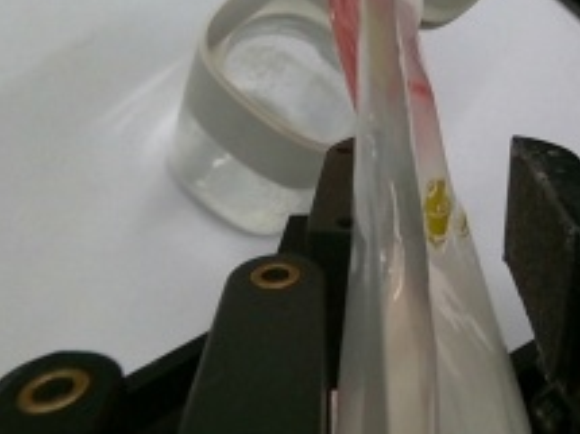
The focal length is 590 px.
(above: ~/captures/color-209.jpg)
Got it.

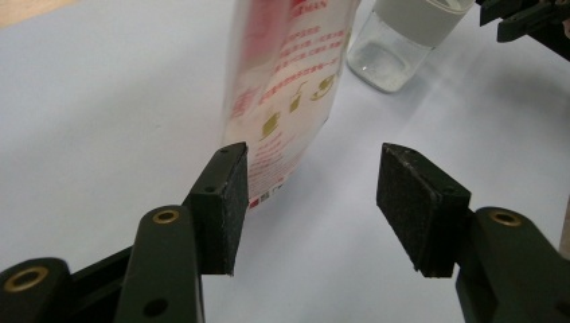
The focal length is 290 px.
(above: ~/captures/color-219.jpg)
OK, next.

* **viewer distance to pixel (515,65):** 41.0 centimeters
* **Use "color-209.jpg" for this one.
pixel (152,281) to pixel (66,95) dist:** 10.1 centimeters
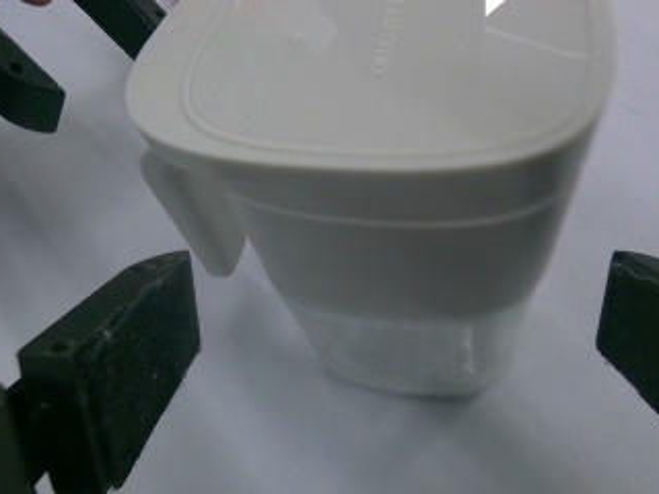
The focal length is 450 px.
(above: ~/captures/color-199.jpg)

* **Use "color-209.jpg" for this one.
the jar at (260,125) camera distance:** 20.8 centimeters
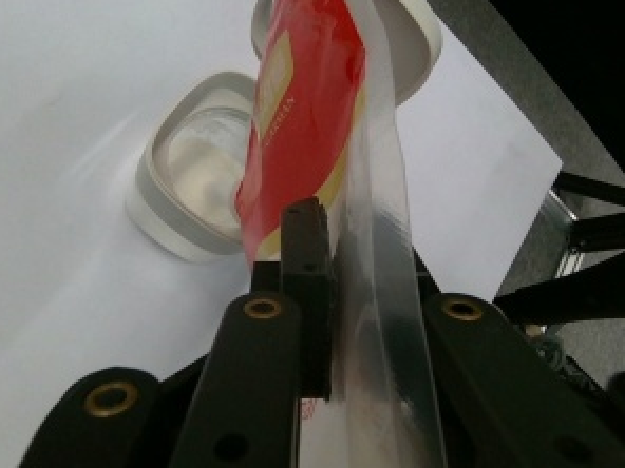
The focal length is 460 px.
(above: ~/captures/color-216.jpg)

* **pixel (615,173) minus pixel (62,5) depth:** 119.8 centimeters
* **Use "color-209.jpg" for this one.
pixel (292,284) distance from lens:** 7.4 centimeters
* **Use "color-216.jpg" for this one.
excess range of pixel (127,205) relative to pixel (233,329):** 20.7 centimeters
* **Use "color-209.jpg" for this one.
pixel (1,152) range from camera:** 28.0 centimeters
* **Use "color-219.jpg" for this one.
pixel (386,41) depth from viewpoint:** 27.6 centimeters
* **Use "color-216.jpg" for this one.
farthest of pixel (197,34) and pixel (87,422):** pixel (197,34)
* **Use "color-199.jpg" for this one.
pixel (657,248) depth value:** 16.3 centimeters
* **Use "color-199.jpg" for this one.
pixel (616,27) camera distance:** 23.9 centimeters
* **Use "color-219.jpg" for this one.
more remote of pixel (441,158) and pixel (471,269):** pixel (441,158)
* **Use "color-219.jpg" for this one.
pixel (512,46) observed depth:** 43.3 centimeters
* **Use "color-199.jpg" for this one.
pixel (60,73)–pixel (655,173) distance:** 38.0 centimeters
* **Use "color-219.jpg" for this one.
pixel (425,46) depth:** 26.3 centimeters
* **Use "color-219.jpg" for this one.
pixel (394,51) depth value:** 27.9 centimeters
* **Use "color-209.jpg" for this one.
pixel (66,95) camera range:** 29.8 centimeters
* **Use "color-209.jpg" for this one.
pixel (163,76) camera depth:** 31.5 centimeters
